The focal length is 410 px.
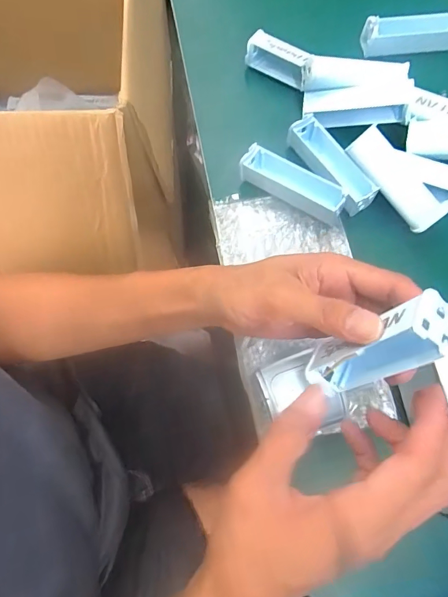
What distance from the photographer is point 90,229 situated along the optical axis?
0.374 meters

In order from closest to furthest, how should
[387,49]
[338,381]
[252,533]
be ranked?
[252,533], [338,381], [387,49]

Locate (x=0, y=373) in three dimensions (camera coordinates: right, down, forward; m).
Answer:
(-0.161, 0.054, 0.300)

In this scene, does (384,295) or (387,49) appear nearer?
(384,295)

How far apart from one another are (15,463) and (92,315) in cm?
11.7

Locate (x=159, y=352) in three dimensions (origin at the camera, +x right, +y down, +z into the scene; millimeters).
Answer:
(-86, 71, 549)

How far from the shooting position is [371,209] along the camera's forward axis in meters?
0.387

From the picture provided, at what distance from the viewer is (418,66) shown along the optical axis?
52.7cm

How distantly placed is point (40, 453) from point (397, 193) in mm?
368

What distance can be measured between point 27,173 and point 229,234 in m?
0.179

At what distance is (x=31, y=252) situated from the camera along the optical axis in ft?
1.261

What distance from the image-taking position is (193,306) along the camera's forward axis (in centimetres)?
31.1

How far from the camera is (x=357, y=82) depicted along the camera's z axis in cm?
38.4

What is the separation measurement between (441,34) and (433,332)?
0.383 m

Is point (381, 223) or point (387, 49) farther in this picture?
point (387, 49)

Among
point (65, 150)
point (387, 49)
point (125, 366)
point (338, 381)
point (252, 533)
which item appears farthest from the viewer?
point (125, 366)

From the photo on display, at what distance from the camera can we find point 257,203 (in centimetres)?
39.4

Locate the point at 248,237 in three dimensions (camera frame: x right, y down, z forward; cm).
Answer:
(2.3, -5.7, 38.2)

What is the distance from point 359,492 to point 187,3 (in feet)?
2.163

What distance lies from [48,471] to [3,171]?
23.8 cm

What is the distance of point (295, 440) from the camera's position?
0.220 meters

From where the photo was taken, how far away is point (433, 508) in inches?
8.68

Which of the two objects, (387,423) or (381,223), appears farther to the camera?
(381,223)
